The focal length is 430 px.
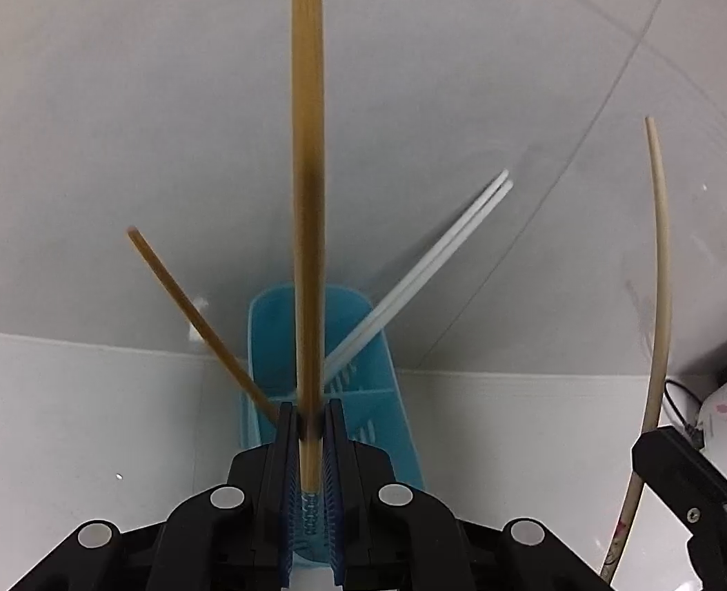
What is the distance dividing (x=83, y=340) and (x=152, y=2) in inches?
11.29

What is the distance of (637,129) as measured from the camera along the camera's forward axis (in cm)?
19.9

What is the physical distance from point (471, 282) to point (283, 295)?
135 mm

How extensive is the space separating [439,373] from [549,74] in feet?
0.977

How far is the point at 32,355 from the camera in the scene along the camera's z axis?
0.933ft

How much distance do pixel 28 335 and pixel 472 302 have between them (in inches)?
14.93

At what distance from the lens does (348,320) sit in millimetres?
267

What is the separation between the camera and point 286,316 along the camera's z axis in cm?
26.0

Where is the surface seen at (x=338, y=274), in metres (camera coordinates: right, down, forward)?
(-0.016, -0.014, 0.278)

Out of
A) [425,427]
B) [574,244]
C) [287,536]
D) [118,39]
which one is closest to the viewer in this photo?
[287,536]

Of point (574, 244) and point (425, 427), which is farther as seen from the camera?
point (425, 427)

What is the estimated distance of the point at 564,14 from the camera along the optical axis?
14.8 cm

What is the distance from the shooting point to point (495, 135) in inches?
8.01

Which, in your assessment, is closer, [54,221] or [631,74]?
[631,74]

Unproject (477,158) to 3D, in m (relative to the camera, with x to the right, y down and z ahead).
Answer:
(0.062, -0.073, 0.214)

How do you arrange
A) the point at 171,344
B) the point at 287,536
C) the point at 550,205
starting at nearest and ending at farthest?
the point at 287,536 → the point at 550,205 → the point at 171,344

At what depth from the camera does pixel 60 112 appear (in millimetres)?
153

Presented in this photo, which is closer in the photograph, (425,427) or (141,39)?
(141,39)

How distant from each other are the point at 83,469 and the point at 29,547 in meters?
0.082

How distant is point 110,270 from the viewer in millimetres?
245

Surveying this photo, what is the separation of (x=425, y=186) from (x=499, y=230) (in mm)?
65

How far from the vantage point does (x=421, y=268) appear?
243 mm

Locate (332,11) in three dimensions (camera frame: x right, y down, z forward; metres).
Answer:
(-0.009, -0.116, 0.145)
